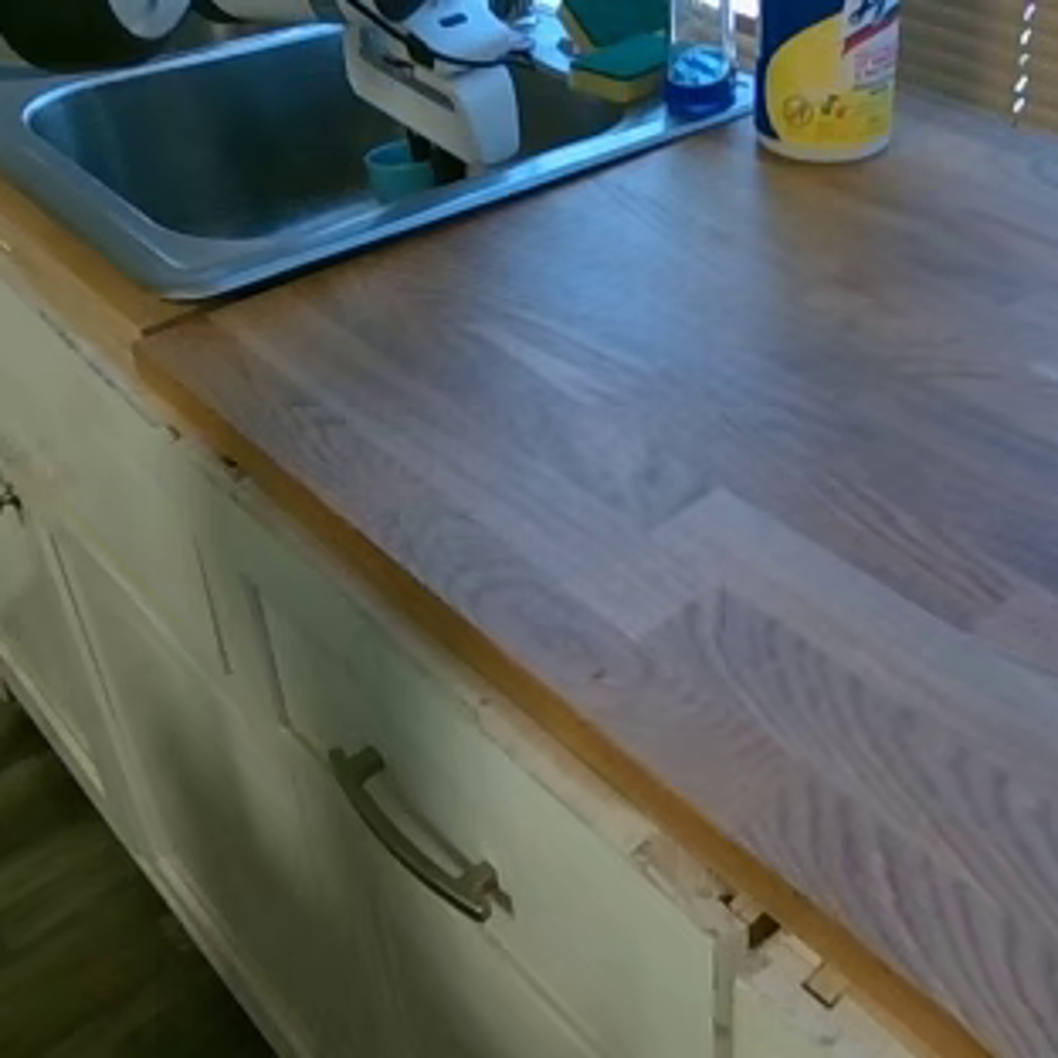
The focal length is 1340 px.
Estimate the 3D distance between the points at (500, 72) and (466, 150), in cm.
6.7
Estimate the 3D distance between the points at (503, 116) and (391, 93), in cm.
12.9
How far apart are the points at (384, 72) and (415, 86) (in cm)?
4.2
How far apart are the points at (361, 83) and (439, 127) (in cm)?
11.8
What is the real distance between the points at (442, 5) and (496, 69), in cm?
6.0
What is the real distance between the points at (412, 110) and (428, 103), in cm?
3.3
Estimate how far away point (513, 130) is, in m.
1.01
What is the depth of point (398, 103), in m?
1.07
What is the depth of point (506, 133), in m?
1.01
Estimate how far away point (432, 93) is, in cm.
102.4
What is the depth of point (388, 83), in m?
1.07
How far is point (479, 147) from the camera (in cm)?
99.6
